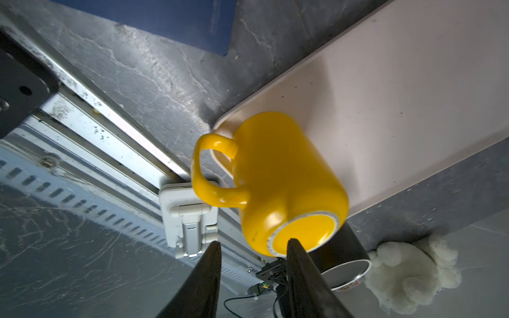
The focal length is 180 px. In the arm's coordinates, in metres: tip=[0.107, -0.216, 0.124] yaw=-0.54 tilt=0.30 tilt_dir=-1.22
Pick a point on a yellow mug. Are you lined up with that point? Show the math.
Yellow mug: pixel (289, 195)
Spot straight below the gripper: (243, 205)
Gap right in the picture: about 0.027 m
Gap up in the picture: about 0.011 m
Picture right, in the arm's axes = (cos(yaw), sin(yaw)) = (cos(-0.54), sin(-0.54)) = (0.858, -0.514)
Picture up, in the arm's axes = (-sin(yaw), cos(yaw)) = (0.514, 0.858)
Move = gap right * picture right + gap up * picture up = 0.027 * (0.858, -0.514) + 0.011 * (0.514, 0.858) = (0.029, -0.004) m
Target = tip + move = (0.107, -0.216) + (0.029, -0.004) = (0.136, -0.220) m
Distance to move = sqrt(0.029^2 + (-0.004)^2) = 0.029 m
Lined up (within 0.02 m)? 0.029 >= 0.02, so no
